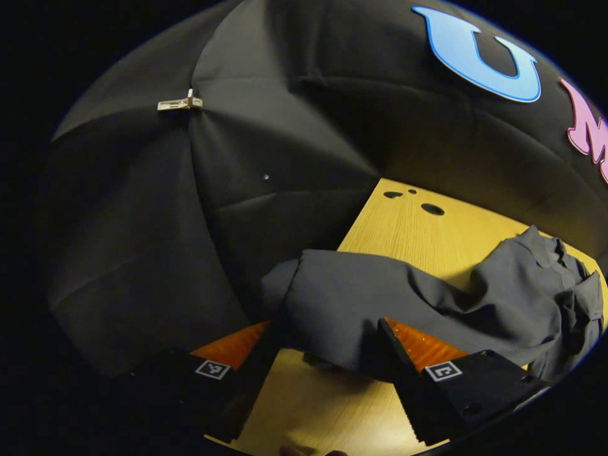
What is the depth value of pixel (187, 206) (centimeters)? 38.8cm or so.
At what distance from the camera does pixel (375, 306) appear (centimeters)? 16.1cm, roughly.
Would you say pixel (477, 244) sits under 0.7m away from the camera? yes
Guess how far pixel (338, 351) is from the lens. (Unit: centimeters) Depth: 12.2cm.
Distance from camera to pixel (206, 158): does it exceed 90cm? no
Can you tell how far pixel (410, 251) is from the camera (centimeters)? Roughly 25.8cm.
